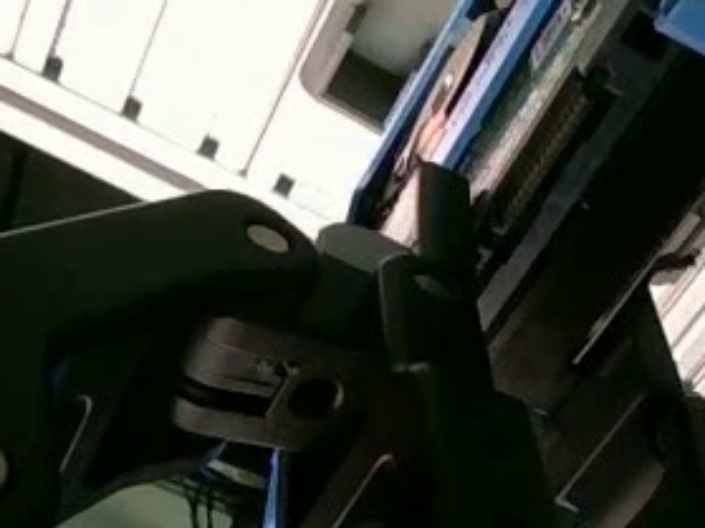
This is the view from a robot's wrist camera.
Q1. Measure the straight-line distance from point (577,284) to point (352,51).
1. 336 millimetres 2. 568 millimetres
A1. 1.

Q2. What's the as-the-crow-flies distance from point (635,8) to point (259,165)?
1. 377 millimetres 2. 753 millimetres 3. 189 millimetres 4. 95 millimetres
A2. 1.

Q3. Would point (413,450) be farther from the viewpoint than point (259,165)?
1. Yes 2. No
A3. 2.

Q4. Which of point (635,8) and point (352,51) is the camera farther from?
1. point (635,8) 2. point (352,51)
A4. 2.

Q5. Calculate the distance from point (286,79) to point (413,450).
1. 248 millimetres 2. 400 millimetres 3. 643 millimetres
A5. 2.

